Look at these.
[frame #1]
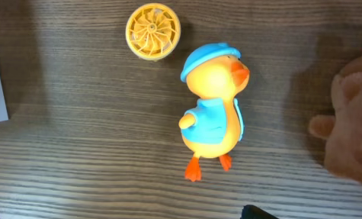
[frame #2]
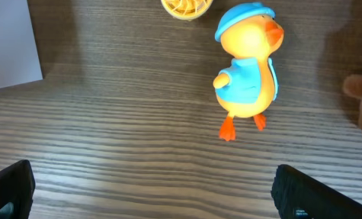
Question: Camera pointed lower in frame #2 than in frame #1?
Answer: yes

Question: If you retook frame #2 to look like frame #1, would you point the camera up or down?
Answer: up

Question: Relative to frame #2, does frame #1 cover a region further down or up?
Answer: up

